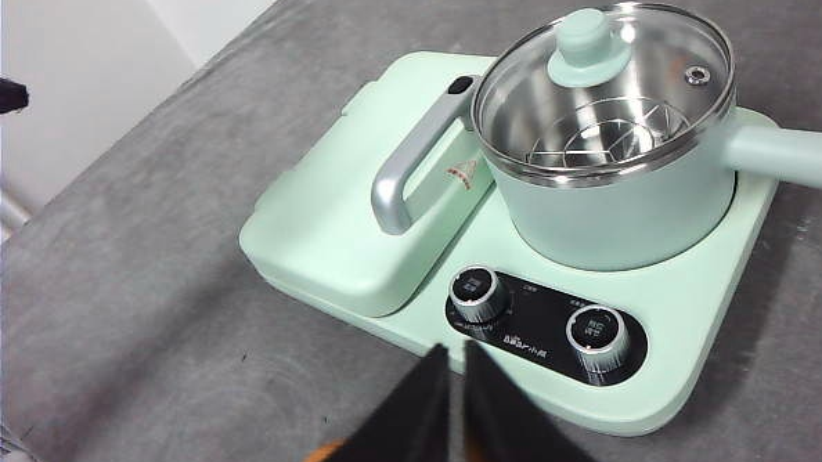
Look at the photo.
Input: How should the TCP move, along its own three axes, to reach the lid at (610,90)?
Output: right by 9.2 centimetres, then up by 0.7 centimetres, then forward by 26.3 centimetres
